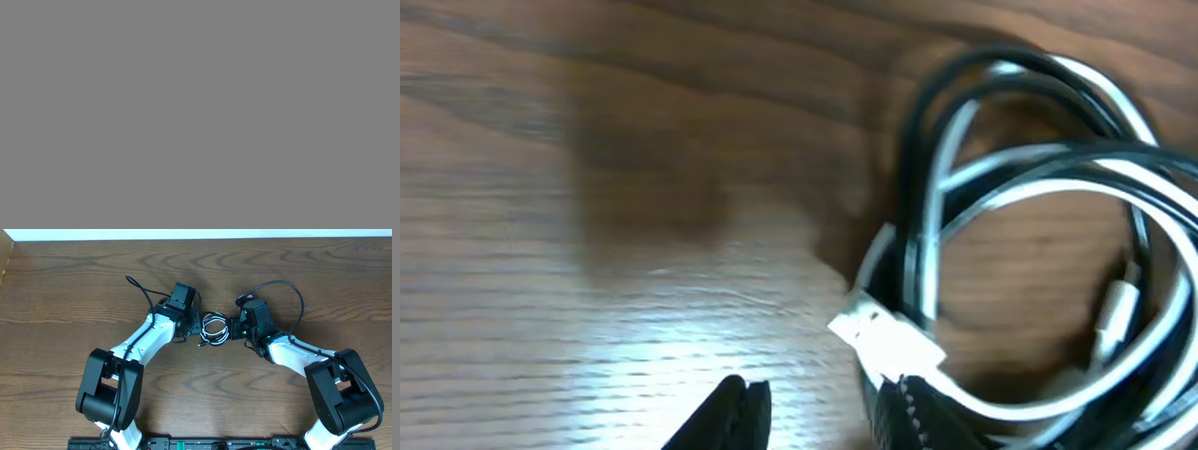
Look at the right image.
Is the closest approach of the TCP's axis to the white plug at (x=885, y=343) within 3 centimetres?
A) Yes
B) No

A

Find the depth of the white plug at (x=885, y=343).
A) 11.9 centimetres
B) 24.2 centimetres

A

